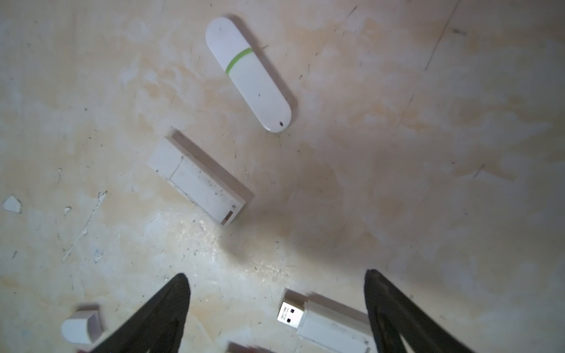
### What two moves in the plane perpendicular to the gripper's axis would put the TCP in line with the uncapped white usb drive near (330, 326) (inches)?
Right: 1.2 inches, down: 1.4 inches.

